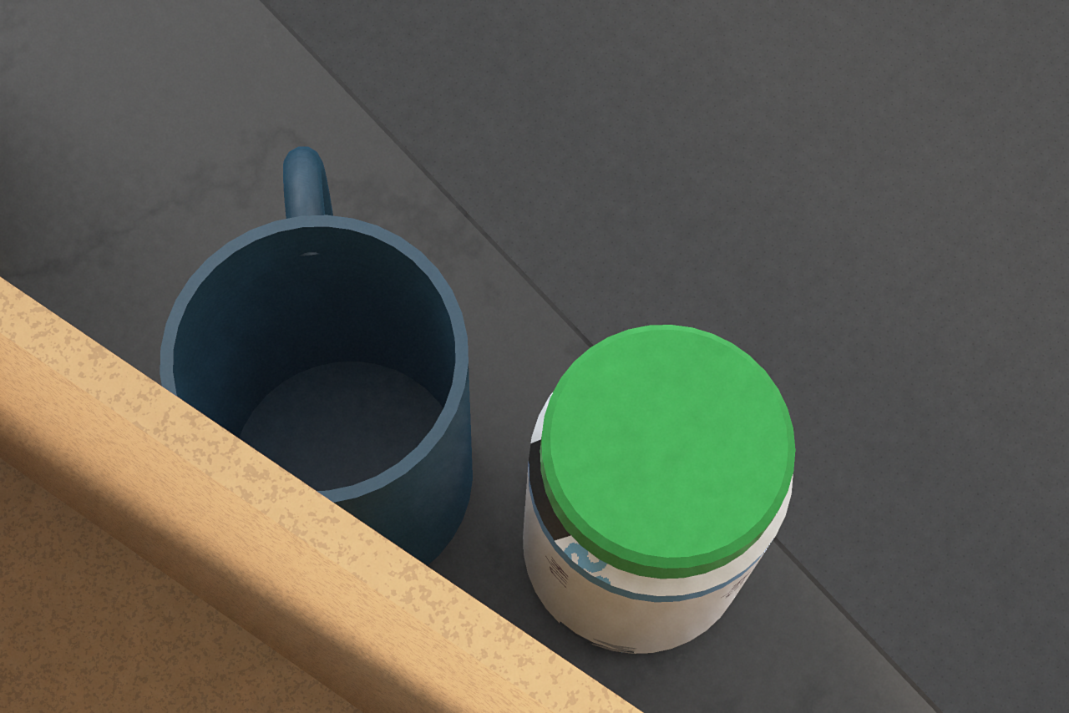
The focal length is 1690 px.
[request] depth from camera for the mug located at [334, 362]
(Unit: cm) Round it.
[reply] 50
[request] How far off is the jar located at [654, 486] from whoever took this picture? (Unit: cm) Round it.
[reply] 38
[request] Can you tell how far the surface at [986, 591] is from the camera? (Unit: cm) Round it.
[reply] 133
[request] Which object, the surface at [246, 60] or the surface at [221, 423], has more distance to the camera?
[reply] surface at [246, 60]
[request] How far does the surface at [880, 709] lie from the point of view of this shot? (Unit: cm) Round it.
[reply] 47
